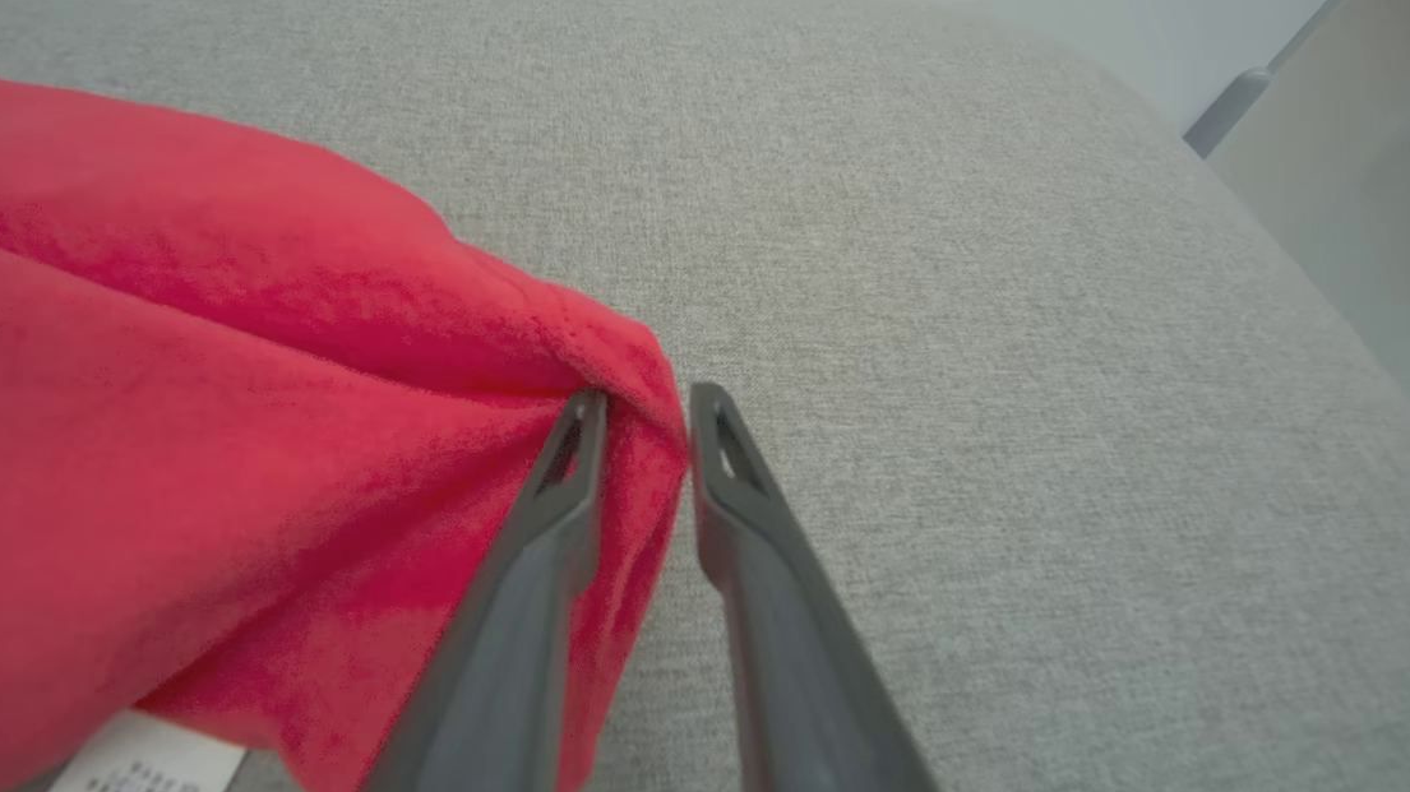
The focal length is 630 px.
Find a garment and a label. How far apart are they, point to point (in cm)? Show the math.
Garment: at (129, 407), depth ≈ 11.0 cm
Label: at (147, 777), depth ≈ 10.0 cm
Gap in the image plane ≈ 6.1 cm
Depth gap = 11.0 - 10.0 = 1.0 cm
Total distance = √(gap in the image plane² + depth gap²) = √(6.1² + 1.0²) = 6.2 cm
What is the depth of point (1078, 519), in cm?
15.1
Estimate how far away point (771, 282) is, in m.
0.180
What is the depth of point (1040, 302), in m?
0.193
